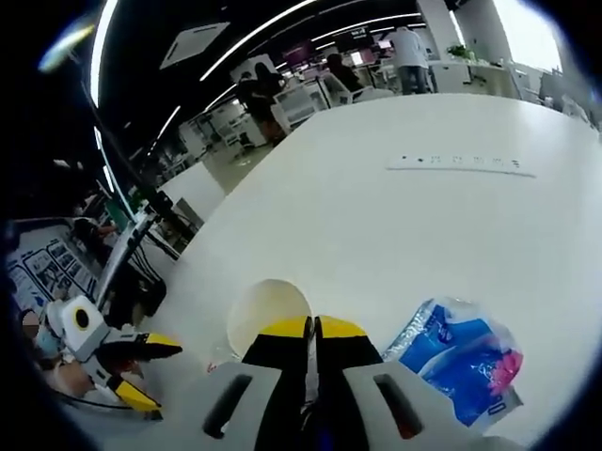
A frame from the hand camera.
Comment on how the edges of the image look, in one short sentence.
The corners are dark and the view is curved, as with a fisheye lens.
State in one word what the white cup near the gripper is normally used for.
Drinking
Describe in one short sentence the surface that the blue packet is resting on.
The blue packet is resting on a smooth white tabletop.
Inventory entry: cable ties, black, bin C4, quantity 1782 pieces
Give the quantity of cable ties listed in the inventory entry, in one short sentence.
The entry lists 1782 pieces of cable ties.
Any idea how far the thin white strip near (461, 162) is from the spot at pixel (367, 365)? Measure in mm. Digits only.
343
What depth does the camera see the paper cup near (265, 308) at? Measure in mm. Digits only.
132
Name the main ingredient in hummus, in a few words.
Chickpeas
